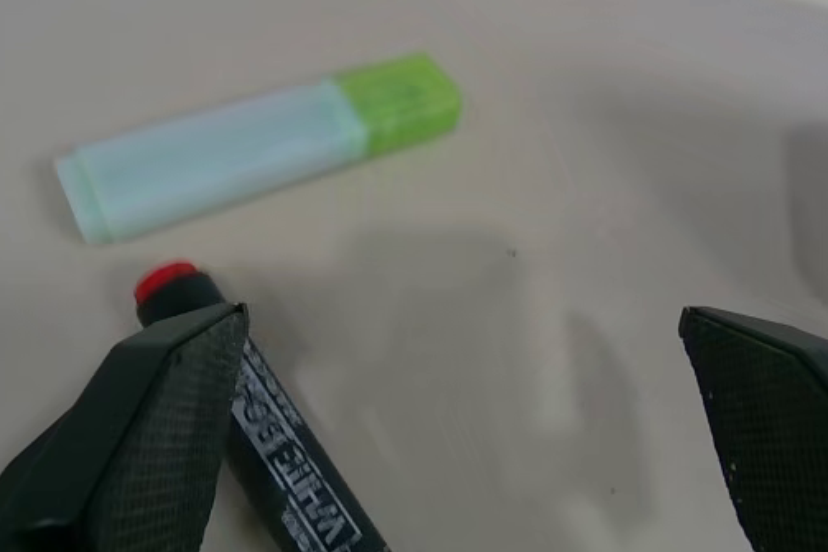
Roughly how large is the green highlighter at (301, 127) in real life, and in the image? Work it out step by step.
True span ≈ 11.5 cm
Edge pixels: (71, 204), (449, 79)
Apparent span = √((449 − 71)² + (204 − 79)²) = 398 px
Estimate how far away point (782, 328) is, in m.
0.086
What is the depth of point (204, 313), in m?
0.096
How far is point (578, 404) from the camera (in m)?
0.169
